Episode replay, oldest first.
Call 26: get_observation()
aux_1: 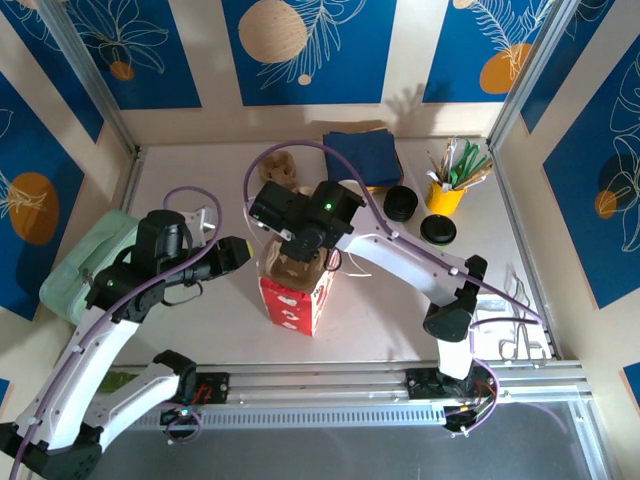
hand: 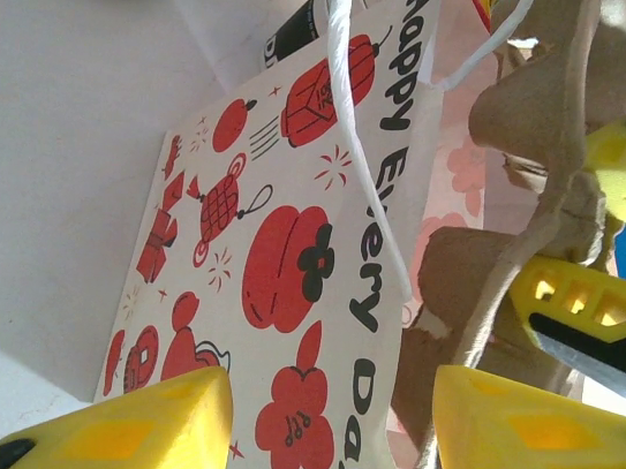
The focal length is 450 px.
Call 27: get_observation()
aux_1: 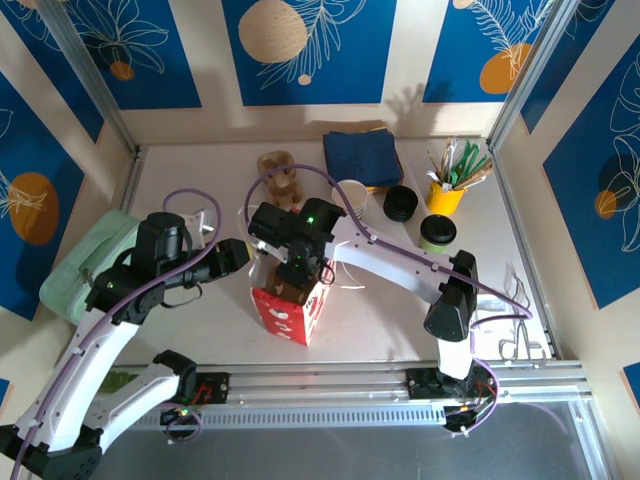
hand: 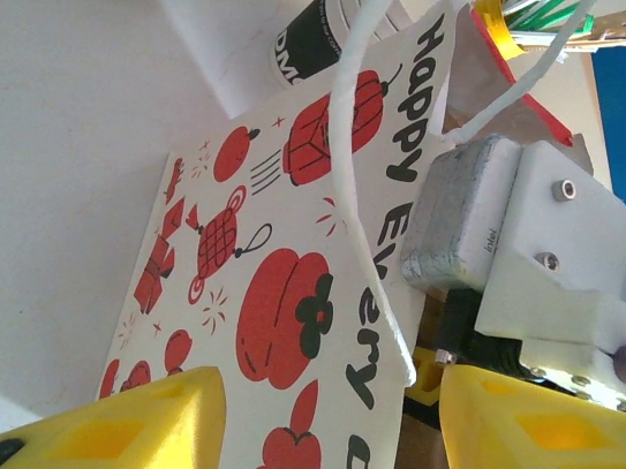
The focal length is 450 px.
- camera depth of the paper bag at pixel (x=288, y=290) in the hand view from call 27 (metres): 0.164
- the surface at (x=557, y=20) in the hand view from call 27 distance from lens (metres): 0.563
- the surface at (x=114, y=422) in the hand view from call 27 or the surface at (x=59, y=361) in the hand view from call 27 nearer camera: surface at (x=114, y=422) in the hand view from call 27
